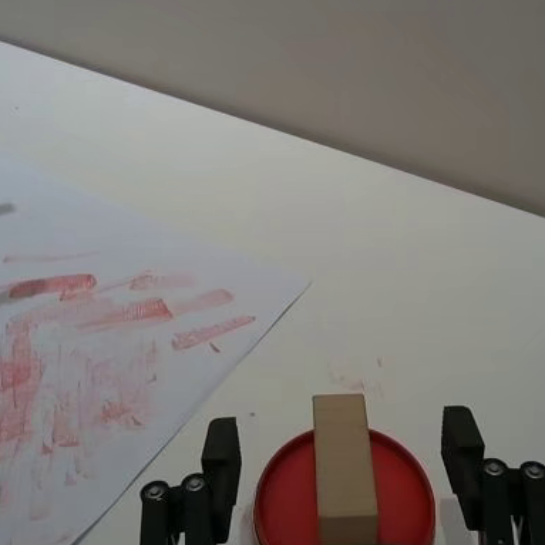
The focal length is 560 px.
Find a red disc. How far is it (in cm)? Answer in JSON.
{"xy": [285, 494], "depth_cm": 19.7}
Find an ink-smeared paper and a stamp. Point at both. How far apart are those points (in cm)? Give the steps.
Ink-smeared paper: pixel (14, 373), depth ≈ 24.2 cm
Stamp: pixel (342, 467), depth ≈ 15.3 cm
Gap in the image plane ≈ 14.1 cm
Depth gap = 24.2 - 15.3 = 8.9 cm
Total distance = √(gap in the image plane² + depth gap²) = √(14.1² + 8.9²) = 16.7 cm
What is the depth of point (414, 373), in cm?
25.2
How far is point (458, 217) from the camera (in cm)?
33.9
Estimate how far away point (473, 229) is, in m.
0.331
